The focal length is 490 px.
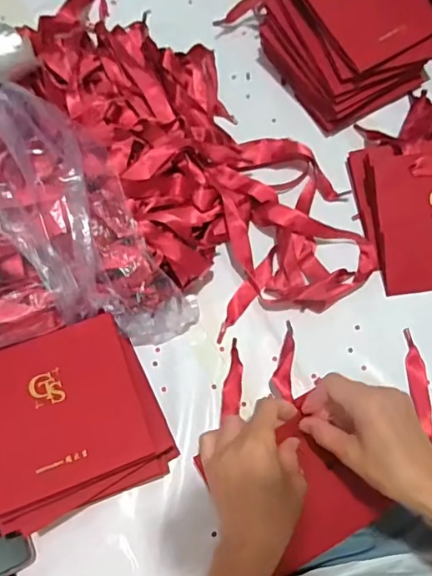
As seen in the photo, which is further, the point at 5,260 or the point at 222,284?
the point at 222,284

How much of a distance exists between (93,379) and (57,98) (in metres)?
0.336

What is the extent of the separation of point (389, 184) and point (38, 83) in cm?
39.3

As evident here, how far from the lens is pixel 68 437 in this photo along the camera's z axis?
1.314ft

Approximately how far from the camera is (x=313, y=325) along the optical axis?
49.8cm

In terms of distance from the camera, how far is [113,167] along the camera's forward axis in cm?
50.9

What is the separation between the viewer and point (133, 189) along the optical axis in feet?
1.640

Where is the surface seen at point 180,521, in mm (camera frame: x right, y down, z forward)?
(-33, 215, 427)

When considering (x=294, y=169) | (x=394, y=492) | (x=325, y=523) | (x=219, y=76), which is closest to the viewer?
(x=394, y=492)

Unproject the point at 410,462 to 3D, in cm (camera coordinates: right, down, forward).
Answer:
(14.7, 13.1, 34.1)

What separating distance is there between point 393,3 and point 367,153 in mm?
163

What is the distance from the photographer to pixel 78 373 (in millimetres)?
426

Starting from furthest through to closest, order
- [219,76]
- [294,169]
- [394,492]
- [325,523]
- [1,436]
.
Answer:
1. [219,76]
2. [294,169]
3. [325,523]
4. [1,436]
5. [394,492]

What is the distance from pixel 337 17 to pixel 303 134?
0.115 meters

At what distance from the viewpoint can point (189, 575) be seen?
0.408m

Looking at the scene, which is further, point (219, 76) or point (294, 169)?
point (219, 76)

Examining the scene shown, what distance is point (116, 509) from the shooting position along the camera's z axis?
438 mm

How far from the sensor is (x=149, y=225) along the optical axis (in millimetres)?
457

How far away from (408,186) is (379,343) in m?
0.162

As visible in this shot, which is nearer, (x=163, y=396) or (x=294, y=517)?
(x=294, y=517)

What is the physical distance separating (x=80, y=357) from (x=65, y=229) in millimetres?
109

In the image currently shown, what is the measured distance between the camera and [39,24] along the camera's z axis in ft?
2.111

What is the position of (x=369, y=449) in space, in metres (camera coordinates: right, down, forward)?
(0.117, 0.123, 0.347)
